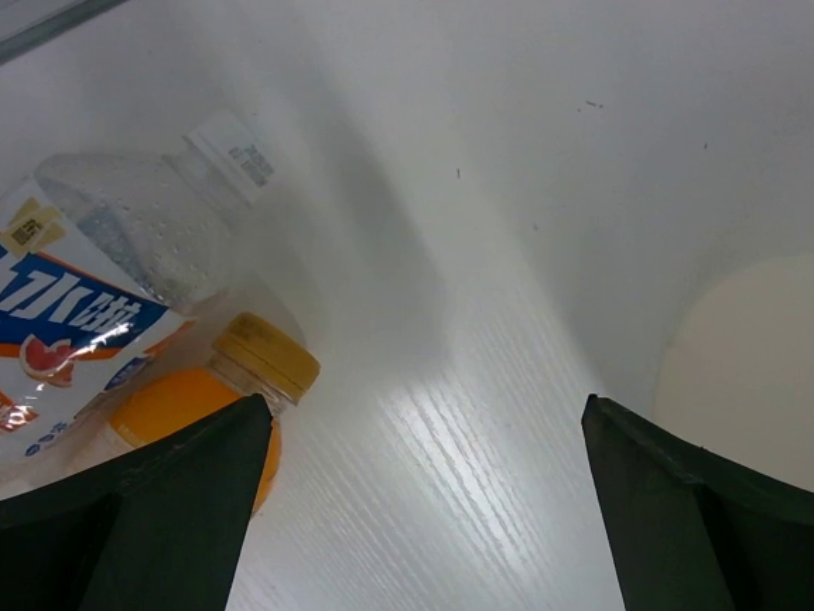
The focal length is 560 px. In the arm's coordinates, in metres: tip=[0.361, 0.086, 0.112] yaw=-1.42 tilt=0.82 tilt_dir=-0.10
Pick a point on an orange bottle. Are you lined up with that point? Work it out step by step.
Orange bottle: at (256, 359)
Going straight down, the gripper lands at: (372, 362)
Error right in the picture ≈ -0.047 m
Error up in the picture ≈ 0.007 m
Picture right, in the arm's axes = (cos(yaw), sin(yaw)) = (cos(-1.42), sin(-1.42)) = (0.150, -0.989)
Picture up, in the arm's axes = (-sin(yaw), cos(yaw)) = (0.989, 0.150)
Move = error right × picture right + error up × picture up = -0.047 × (0.150, -0.989) + 0.007 × (0.989, 0.150) = (0.000, 0.048) m
Goal = tip + move = (0.361, 0.086) + (0.000, 0.048) = (0.361, 0.134) m
Length of the move = √(0.000² + 0.048²) = 0.048 m
Lined up (within 0.02 m)? 0.048 ≥ 0.02, so no
